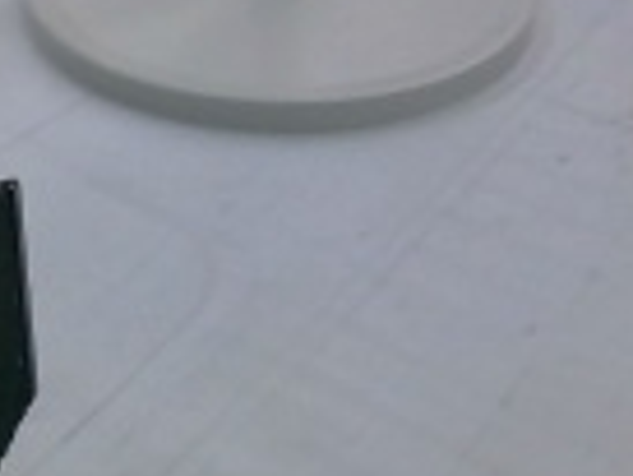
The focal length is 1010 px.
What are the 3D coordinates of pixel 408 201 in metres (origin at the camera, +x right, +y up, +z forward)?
(0.029, 0.012, 0.318)

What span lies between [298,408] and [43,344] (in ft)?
0.229

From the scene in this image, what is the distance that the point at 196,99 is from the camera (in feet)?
1.112

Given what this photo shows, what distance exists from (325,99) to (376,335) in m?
0.098

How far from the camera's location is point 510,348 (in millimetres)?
271

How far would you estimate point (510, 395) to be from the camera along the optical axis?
0.848 ft

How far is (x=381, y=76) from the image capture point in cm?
35.1

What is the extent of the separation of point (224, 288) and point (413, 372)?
0.193 feet

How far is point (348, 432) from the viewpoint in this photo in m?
0.248

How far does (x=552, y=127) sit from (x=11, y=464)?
8.42 inches

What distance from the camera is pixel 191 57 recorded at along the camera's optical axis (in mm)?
355

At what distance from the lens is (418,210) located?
31.4 centimetres

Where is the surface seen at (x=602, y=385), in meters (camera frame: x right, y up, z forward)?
(0.074, -0.038, 0.263)

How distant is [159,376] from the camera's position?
0.259 metres

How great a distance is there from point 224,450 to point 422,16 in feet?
0.681

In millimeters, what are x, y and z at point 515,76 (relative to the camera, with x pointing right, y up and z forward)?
(74, 61, 377)

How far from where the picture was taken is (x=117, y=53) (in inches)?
14.02

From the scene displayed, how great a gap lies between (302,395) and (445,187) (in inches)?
3.89
